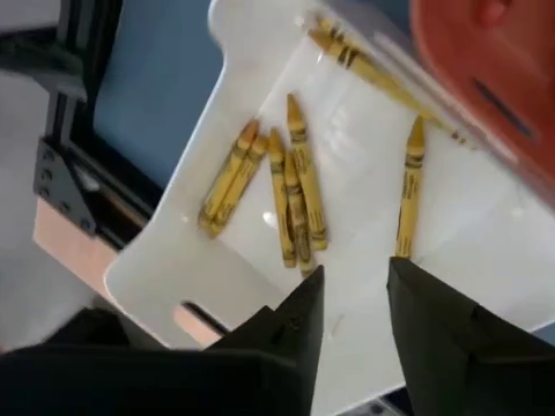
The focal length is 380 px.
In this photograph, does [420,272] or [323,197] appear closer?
[420,272]

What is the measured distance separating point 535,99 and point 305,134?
0.105 m

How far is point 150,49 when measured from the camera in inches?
8.68

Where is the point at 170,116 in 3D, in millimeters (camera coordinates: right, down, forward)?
(-66, -57, 240)

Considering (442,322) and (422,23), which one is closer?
(442,322)

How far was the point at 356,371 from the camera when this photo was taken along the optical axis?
0.197 meters

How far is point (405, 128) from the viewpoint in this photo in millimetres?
174

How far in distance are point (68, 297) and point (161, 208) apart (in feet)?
8.568

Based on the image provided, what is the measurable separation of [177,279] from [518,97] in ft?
0.673

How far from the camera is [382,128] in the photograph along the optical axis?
0.180 meters

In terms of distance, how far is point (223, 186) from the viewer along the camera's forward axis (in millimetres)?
232

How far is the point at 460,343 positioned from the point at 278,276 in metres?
0.213

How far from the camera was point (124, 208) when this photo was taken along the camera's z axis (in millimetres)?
284

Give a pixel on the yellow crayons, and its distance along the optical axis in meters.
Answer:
(280,191), 0.216 meters

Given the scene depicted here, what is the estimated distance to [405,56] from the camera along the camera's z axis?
0.102 m

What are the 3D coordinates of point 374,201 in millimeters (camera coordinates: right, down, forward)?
(54, -3, 203)

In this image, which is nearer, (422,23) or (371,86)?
(422,23)

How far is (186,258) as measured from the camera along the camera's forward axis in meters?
0.250
